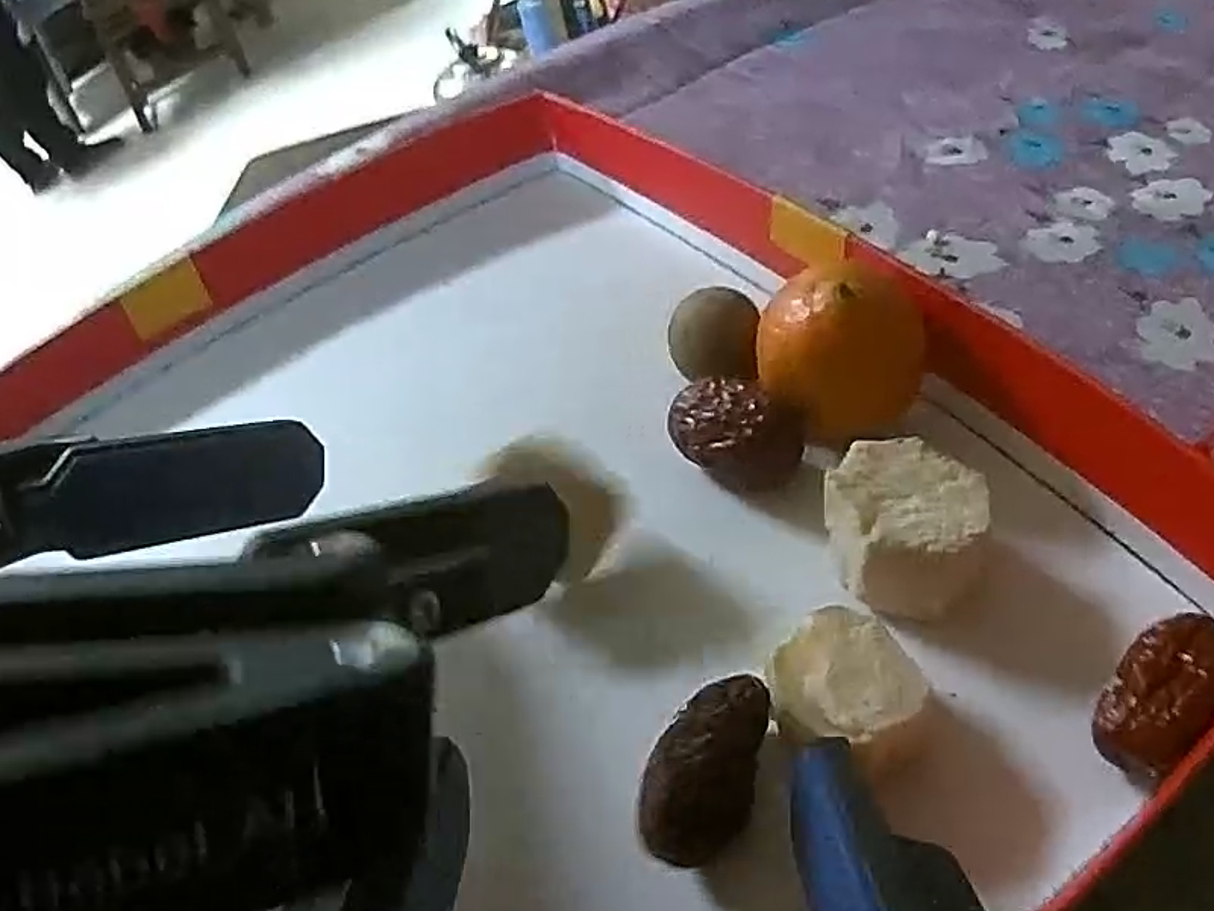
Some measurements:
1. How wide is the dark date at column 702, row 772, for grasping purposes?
1.6 centimetres.
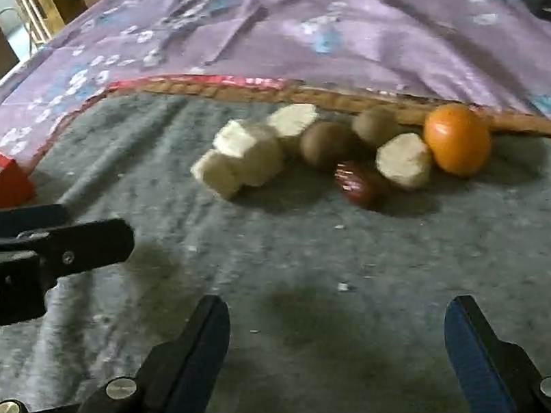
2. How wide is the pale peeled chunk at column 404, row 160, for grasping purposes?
2.4 centimetres.
